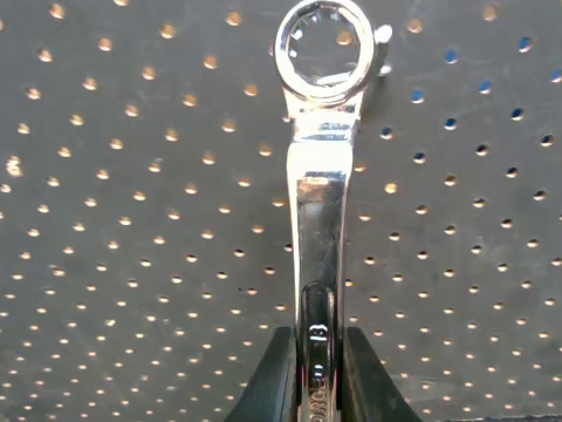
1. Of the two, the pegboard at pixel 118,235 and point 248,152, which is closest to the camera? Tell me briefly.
point 248,152
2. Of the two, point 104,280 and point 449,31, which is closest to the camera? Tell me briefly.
point 449,31
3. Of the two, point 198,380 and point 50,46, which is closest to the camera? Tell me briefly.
point 50,46
